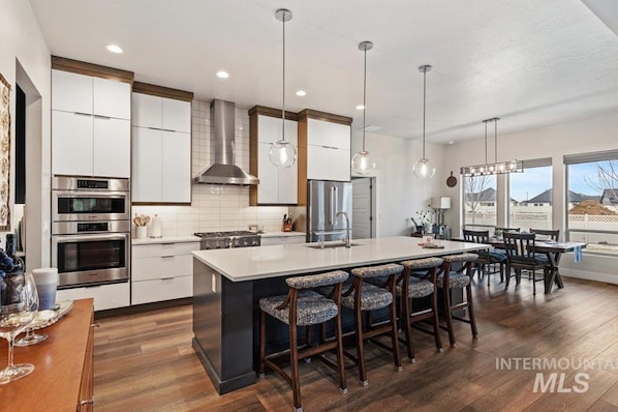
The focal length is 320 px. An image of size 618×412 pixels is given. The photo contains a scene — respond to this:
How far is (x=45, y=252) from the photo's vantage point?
3.25 m

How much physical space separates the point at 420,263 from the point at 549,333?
6.00 feet

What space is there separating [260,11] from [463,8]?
164cm

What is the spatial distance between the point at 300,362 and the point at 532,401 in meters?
1.68

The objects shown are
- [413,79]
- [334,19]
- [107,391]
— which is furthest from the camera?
[413,79]

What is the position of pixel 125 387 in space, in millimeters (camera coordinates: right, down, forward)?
(-1339, 1323, 2332)

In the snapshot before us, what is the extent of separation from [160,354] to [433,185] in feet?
23.4

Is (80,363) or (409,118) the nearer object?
(80,363)

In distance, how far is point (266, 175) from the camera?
17.0 ft

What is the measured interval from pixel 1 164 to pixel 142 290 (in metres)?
2.41

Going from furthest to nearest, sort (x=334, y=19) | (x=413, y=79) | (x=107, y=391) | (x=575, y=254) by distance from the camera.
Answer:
(x=575, y=254), (x=413, y=79), (x=334, y=19), (x=107, y=391)

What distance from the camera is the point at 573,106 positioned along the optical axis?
5.11 m

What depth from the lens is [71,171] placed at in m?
3.56

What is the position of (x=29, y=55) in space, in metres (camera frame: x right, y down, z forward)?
(-2.25, -1.21, 2.56)

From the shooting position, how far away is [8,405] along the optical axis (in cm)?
81

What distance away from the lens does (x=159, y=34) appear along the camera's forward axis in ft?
9.83

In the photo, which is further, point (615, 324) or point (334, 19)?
point (615, 324)

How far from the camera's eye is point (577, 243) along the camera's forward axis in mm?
5350

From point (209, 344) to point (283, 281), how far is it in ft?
2.49

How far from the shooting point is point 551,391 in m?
2.35

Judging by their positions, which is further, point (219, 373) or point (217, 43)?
point (217, 43)

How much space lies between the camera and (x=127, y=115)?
3.87 m

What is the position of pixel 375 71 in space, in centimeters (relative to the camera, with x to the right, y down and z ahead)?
(79, -160, 386)
